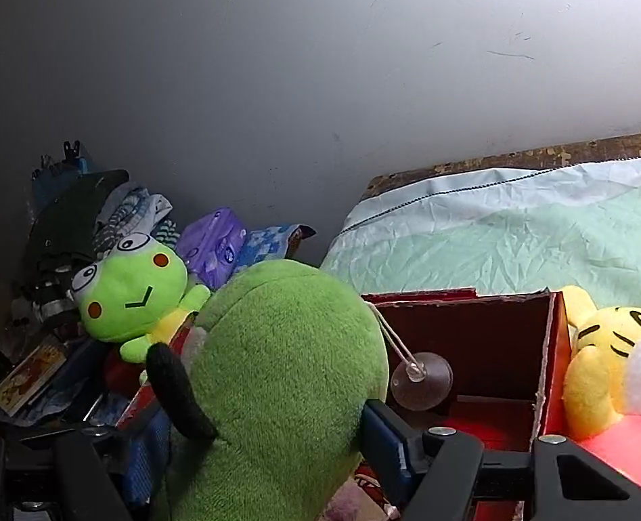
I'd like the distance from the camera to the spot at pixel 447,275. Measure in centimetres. 50
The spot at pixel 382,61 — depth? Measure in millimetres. 618
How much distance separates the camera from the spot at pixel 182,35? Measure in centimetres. 69
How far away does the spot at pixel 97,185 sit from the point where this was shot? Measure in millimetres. 771
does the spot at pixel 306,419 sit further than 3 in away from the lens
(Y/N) Y.
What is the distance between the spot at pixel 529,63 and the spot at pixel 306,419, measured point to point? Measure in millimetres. 568
